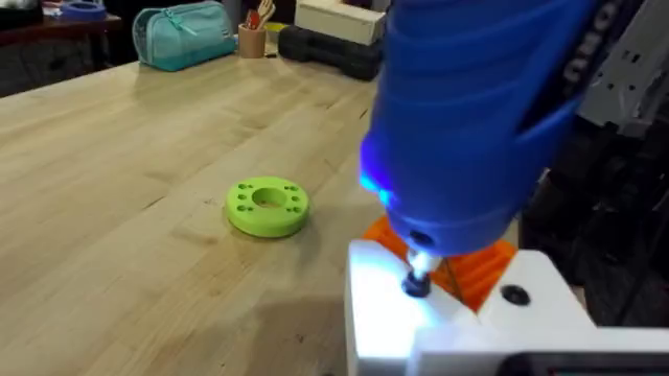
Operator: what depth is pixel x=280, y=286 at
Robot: 34.8 cm
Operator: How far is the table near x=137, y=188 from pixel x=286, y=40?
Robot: 56.7 cm
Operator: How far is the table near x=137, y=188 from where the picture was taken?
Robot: 42.4 cm
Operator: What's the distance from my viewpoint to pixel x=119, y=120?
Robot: 53.6 cm
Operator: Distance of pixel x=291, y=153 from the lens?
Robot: 54.4 cm
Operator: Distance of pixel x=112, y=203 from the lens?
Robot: 39.8 cm
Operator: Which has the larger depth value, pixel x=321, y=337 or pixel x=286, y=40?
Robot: pixel x=286, y=40
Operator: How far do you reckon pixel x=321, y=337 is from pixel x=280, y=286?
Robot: 6.2 cm
